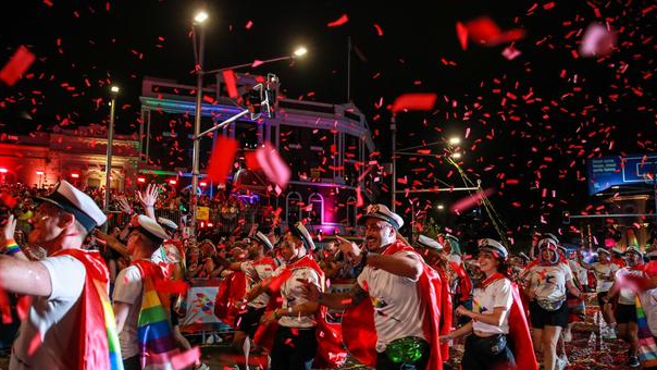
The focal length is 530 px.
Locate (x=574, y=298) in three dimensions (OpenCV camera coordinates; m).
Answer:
(5.17, 2.38, 11.12)

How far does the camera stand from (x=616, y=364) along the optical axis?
406 inches

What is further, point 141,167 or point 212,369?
point 141,167

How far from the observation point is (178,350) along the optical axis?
15.6 feet

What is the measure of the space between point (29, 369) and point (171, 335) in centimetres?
202

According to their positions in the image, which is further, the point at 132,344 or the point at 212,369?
the point at 212,369

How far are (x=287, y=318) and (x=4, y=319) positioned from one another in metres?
5.69

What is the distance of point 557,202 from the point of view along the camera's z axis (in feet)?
179

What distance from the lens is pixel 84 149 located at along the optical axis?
118 ft

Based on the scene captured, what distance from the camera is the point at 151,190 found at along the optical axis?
6.61m

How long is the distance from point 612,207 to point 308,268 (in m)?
48.7

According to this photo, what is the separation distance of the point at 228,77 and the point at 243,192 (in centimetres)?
825

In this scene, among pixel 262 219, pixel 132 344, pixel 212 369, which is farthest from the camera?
pixel 262 219

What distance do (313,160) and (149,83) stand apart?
1357cm

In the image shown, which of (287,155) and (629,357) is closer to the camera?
(629,357)

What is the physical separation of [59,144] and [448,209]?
4200 cm

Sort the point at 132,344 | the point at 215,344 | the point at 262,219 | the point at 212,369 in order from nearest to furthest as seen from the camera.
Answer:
the point at 132,344
the point at 212,369
the point at 215,344
the point at 262,219

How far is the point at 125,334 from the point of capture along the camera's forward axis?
441 cm

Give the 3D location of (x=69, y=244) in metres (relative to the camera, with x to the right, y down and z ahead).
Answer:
(-1.48, 0.34, 2.98)

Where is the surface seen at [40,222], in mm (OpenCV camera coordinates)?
(-1629, 212, 2952)

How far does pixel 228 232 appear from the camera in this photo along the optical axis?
891 inches

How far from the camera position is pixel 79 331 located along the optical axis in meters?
2.76

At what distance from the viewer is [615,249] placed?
594 inches
